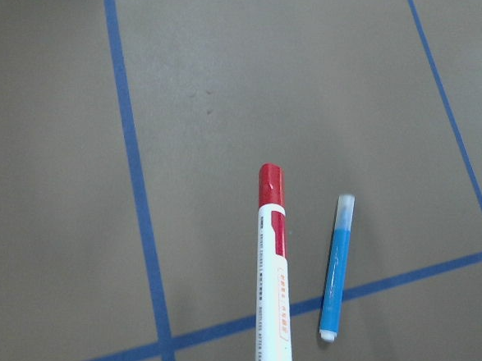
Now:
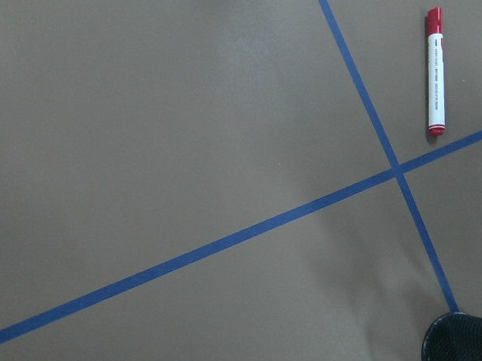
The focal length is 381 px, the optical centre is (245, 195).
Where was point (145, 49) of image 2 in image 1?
out of view
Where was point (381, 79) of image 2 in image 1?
[175, 217]
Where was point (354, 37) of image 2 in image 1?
[152, 158]
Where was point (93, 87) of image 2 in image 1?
out of view
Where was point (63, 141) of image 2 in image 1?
out of view
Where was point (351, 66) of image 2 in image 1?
[136, 193]
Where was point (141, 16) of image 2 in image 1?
out of view
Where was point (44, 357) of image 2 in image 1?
out of view
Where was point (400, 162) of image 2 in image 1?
[173, 334]
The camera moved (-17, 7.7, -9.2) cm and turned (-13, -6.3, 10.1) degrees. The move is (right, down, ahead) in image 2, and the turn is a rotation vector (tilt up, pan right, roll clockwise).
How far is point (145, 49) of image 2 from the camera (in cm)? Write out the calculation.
Match in image 1: out of view, so can't triangulate
Depth by eye ~ 35.2 cm
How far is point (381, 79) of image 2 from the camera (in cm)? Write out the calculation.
Match in image 1: (175, 217)
Lens distortion: small
With the camera's turn undone = (175, 217) rotated by (13, 6.3, -10.1) degrees = (214, 139)
Disparity in x = 214 - 381 = -167 px
Pixels from centre = 214 - 245 = -31 px
Depth = (focal length * move right - pixels from centre * move ahead) / disparity = (381 * (-17) - (-31) * (-9.2)) / (-167) = (-6477 - 285.2) / (-167) = -6762.2 / (-167) = 40.5 cm
